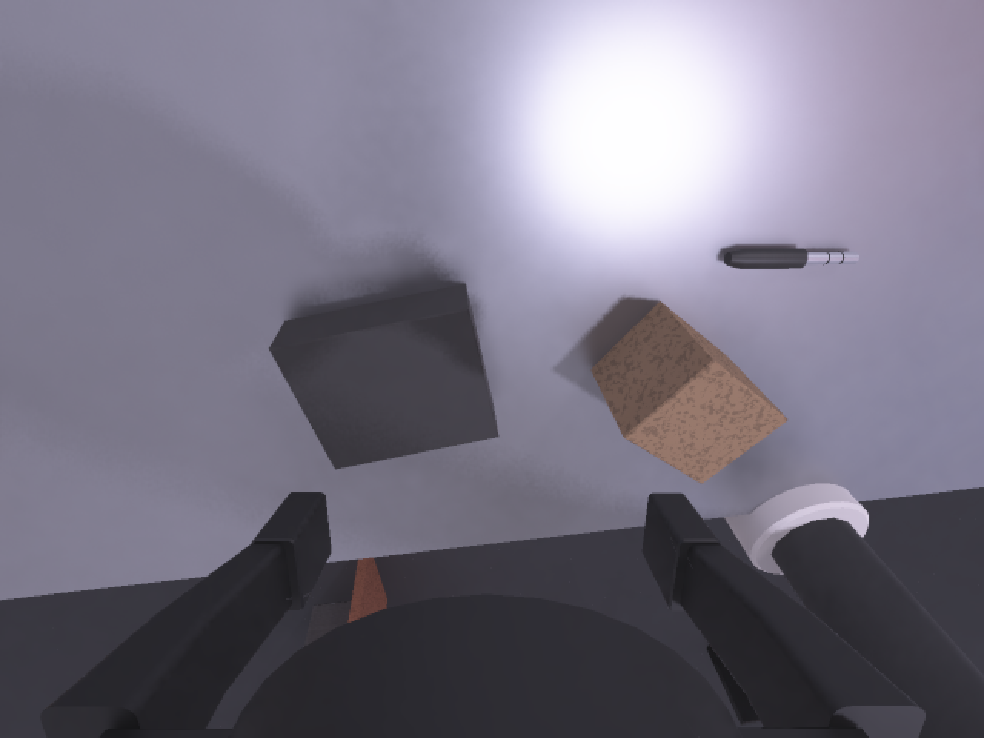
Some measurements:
Exercise: find the lateral displacement from the fingertips to the box located at (389, 375). In centimetres, please. Format: JSON Count left as positive. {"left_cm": 4.7}
Which gripper-frame move puts the fingers right at the plug in centimetres? Format: JSON Positive means left and up and forward. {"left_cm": -14.5, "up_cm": 7.6, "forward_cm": 10.4}
How far sideways, vertically and forward or back is the box located at (683, 397) from the tool tip in centimetres? Format: JSON Positive means left and up and forward. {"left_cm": -8.7, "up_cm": 1.8, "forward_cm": 6.7}
What's the distance to the box located at (389, 375) from the camera position in centimetres? Format: JSON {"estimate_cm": 21.7}
For the TCP to reach pixel (285, 117), what translation is needed in the TCP frame in centimetres? Format: JSON Positive means left and up and forward. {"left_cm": 7.9, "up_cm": 13.1, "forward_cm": 7.5}
How far should you strafe to line up with pixel (729, 477) in centimetres? Format: JSON Positive means left. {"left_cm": -17.3}
How much do the fingers need to go left or right to get in line with pixel (689, 362) in centimetres? Format: JSON Use signs: + is left. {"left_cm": -9.0}
How far past the fingertips, in the pointing direction, is pixel (729, 477) in centimetres? Format: JSON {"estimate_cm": 16.9}
